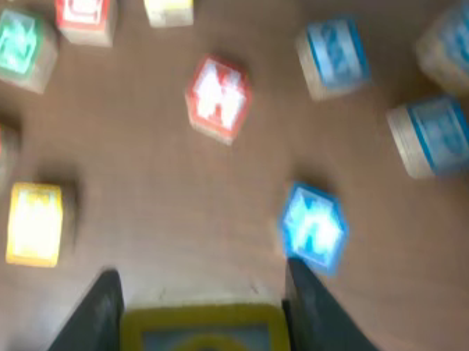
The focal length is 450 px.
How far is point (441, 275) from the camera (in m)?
0.28
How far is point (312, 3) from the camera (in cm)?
30.0
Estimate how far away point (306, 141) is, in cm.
28.8
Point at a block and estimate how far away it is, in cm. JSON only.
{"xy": [430, 128], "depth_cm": 25.7}
